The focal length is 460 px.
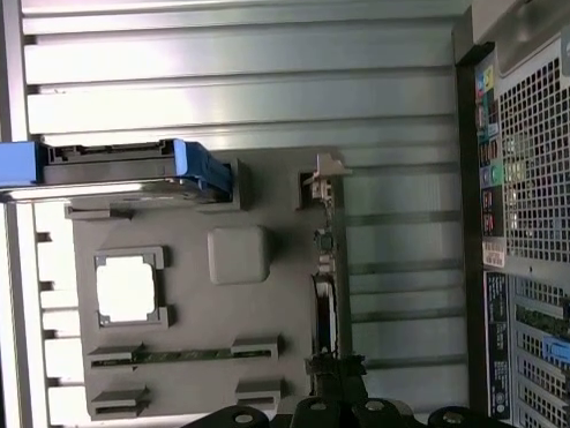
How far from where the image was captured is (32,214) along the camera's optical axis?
0.382 m

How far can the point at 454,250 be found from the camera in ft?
1.192

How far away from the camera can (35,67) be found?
1.268 feet

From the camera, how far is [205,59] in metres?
0.378

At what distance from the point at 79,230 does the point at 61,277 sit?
4.4 cm

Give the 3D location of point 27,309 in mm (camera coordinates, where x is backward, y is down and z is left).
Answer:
(-379, 79, 211)

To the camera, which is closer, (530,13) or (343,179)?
(530,13)

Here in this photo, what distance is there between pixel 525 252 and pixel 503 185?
2.06 inches

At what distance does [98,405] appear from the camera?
0.343m

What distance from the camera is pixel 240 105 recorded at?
0.376 metres

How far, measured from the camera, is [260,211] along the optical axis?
36.8 cm

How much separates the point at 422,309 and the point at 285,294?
0.372 feet

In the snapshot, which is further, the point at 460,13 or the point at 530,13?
the point at 460,13

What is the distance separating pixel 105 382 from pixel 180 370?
61mm

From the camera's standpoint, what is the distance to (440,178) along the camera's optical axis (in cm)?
36.5

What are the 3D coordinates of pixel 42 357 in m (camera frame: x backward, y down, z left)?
(-0.377, 0.118, 0.200)

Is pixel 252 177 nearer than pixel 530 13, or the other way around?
pixel 530 13

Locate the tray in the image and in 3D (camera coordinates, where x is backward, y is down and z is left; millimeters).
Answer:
[196,211], at (-346, -1, 66)

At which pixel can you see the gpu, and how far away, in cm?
(327, 302), 28.6 cm
